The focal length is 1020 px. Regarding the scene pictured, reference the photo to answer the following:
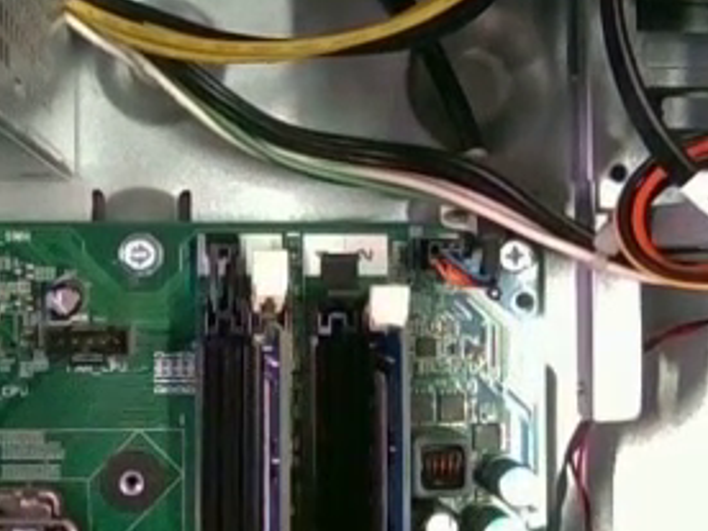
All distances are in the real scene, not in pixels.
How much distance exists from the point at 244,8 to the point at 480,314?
78mm

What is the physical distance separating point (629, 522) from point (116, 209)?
125 millimetres

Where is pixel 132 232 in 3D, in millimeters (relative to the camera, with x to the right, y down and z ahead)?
(-43, -6, 192)

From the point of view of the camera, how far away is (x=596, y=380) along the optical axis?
21.3cm

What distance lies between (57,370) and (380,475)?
0.208 ft

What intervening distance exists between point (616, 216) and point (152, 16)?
0.089 meters

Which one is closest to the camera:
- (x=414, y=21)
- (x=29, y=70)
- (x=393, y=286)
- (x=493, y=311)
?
(x=29, y=70)

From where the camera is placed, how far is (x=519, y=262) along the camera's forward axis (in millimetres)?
203

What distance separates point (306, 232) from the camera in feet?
0.643

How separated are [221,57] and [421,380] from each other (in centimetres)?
7.4

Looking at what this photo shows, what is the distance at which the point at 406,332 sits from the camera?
0.603 ft

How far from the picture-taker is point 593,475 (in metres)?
0.220

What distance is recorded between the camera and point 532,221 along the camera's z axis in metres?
0.196

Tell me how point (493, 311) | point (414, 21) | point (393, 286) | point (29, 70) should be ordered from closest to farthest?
point (29, 70) → point (414, 21) → point (393, 286) → point (493, 311)

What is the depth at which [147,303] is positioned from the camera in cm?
19.2

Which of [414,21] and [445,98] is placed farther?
[445,98]

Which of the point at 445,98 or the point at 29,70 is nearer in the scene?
the point at 29,70

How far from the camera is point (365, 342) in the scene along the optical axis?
0.186 m

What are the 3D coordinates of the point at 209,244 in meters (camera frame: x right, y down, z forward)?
(-0.027, -0.004, 0.189)

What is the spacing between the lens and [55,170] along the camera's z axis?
177 mm

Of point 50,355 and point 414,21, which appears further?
point 50,355

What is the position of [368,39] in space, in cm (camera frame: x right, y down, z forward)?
(0.2, -3.6, 16.2)
